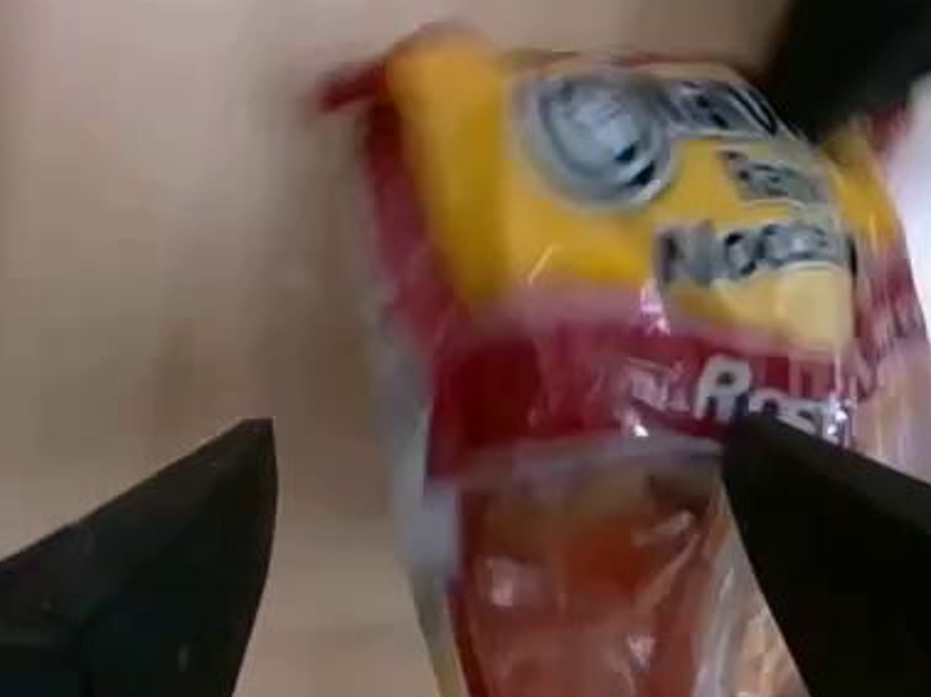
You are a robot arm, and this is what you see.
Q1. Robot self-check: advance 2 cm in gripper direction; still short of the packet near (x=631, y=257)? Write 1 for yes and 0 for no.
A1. 0

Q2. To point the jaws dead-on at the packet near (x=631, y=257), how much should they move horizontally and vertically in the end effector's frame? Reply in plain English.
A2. Aligning the claw with the packet near (x=631, y=257) in gripper coordinates takes 1.7 cm right and 2.6 cm up.

